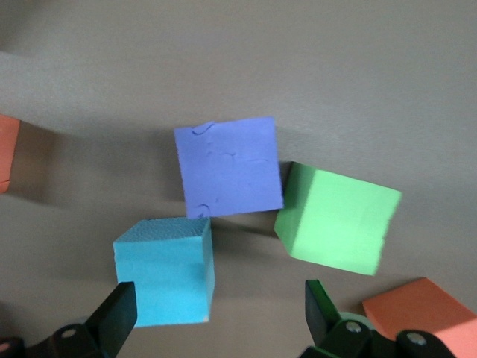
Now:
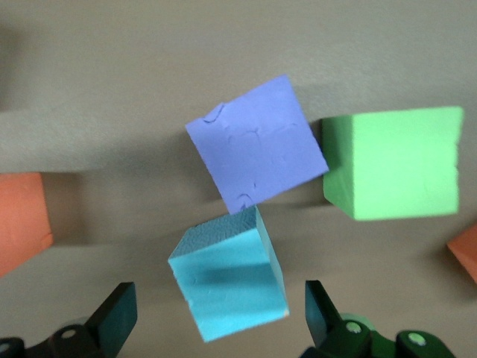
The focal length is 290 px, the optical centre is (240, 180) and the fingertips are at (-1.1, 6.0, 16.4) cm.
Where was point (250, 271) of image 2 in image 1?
[184, 273]
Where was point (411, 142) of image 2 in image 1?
[354, 206]
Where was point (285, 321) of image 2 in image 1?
[204, 327]
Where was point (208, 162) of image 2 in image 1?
[183, 168]
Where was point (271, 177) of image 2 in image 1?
[233, 198]
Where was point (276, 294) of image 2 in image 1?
[201, 301]
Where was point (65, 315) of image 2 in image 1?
out of view
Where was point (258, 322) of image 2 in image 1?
[177, 321]
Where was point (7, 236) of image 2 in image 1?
out of view
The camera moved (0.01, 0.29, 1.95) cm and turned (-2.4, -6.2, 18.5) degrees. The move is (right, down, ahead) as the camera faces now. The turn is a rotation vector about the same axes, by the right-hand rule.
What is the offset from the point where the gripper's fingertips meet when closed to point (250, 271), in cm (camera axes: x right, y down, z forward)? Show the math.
Same point in image 1: (184, 273)
Lens distortion: small
Without the rotation = (184, 273) rotated by (2.4, 6.2, -18.5) degrees = (246, 267)
Parallax in x = 246 - 250 = -4 px, too small to triangulate
Depth ~ 17.4 cm
Right of the camera = (x - centre x) * depth / focal length = (250 - 240) * 17.4 / 290 = 0.6 cm
Down from the camera = (y - centre y) * depth / focal length = (271 - 180) * 17.4 / 290 = 5.5 cm
From the fingertips = (right, down, depth) - fingertips = (0.6, 5.5, 17.4) - (-1.1, 6.0, 16.4) = (1.7, -0.5, 1.0) cm
Between the fingers? maybe
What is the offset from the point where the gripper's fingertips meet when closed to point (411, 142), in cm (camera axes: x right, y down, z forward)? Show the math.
Same point in image 1: (354, 206)
Lens distortion: small
Without the rotation = (354, 206) rotated by (2.4, 6.2, -18.5) degrees = (392, 150)
Parallax in x = 392 - 411 = -19 px
Pixels from centre = 392 - 240 = 152 px
Depth = (focal length * move right - pixels from centre * move ahead) / parallax = (290 * 0.01 - 152 * 1.95) / (-19) = (2.9 - 296.4) / (-19) = -293.5 / (-19) = 15.4 cm
Right of the camera = (x - centre x) * depth / focal length = (411 - 240) * 15.4 / 290 = 9.1 cm
Down from the camera = (y - centre y) * depth / focal length = (142 - 180) * 15.4 / 290 = -2.0 cm
From the fingertips = (right, down, depth) - fingertips = (9.1, -2.0, 15.4) - (-1.1, 6.0, 16.4) = (10.2, -8.0, -1.0) cm
Between the fingers? no
